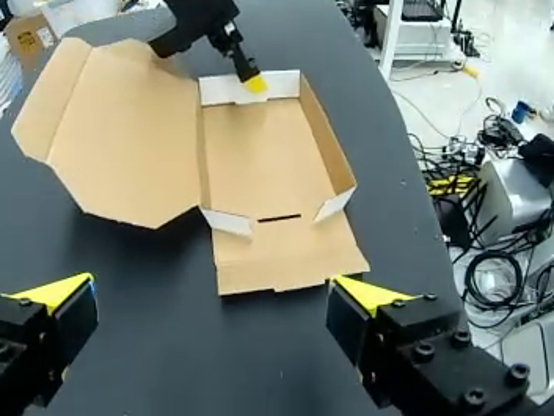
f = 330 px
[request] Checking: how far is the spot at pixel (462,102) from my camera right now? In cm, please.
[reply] approx. 163.7 cm
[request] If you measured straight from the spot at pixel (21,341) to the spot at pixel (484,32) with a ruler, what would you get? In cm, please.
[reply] approx. 319.4 cm
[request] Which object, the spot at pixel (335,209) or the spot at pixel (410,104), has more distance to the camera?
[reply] the spot at pixel (410,104)
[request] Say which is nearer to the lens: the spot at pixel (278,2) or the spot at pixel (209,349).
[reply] the spot at pixel (209,349)
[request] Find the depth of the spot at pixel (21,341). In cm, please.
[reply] approx. 5.6 cm
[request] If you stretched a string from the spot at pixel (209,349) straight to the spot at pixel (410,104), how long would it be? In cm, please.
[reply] approx. 168.3 cm
